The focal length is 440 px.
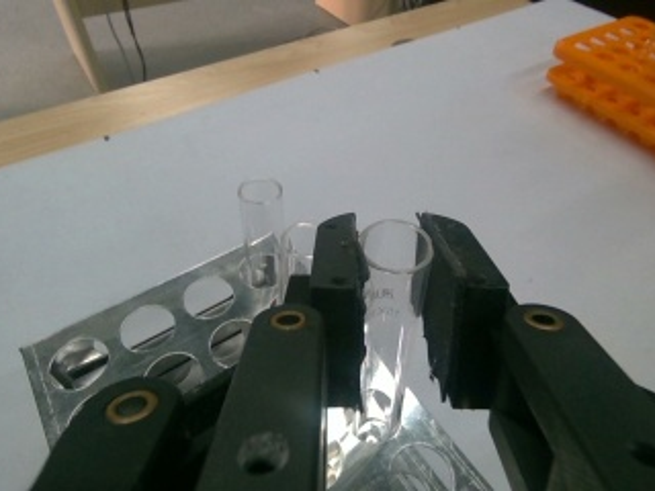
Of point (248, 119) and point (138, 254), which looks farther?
point (248, 119)

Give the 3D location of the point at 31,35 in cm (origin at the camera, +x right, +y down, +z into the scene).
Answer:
(-129.3, -91.9, 196.6)

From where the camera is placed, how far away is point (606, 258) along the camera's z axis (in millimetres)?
280

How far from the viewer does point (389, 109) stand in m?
0.389

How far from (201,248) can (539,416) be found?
0.243 meters

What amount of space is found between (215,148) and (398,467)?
10.94 inches

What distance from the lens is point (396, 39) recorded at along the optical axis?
1.723 ft

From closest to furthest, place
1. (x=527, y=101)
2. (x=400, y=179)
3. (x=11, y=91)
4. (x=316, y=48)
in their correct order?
1. (x=400, y=179)
2. (x=527, y=101)
3. (x=316, y=48)
4. (x=11, y=91)

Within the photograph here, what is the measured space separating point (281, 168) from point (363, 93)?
0.130 meters

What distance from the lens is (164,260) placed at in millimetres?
269

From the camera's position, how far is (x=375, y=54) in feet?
1.506

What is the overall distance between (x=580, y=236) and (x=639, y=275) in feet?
0.138

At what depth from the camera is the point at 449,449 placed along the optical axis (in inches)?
5.26

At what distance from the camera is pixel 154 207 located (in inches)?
11.79

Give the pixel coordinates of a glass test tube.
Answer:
(391,307)

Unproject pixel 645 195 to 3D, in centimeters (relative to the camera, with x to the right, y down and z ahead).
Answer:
(23.9, -3.8, 32.2)

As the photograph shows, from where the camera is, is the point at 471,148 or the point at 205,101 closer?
the point at 471,148

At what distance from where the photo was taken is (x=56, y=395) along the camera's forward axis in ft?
0.469
